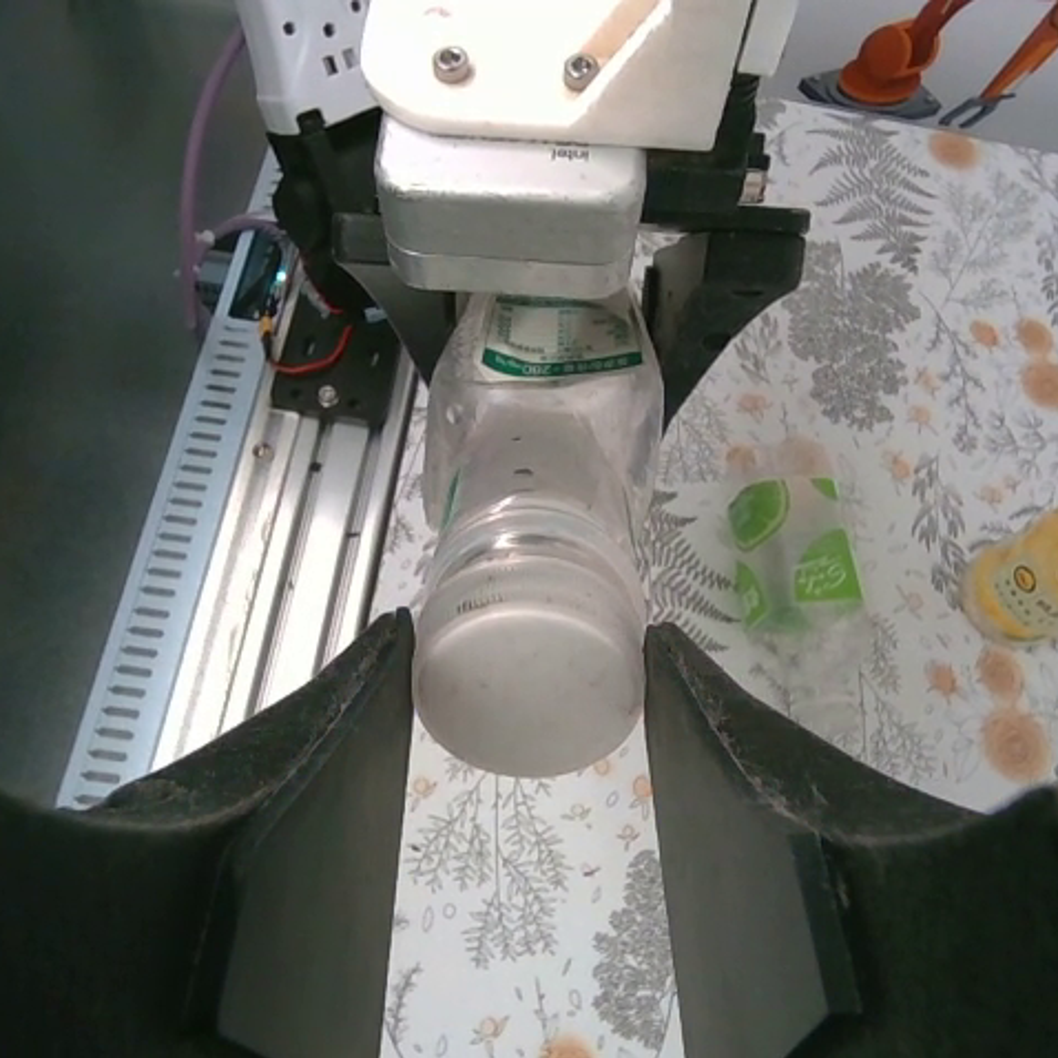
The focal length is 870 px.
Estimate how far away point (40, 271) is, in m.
0.55
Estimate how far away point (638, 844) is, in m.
0.46
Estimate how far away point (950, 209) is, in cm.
66.2
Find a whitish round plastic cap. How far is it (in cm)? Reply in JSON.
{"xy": [530, 680], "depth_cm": 14.2}
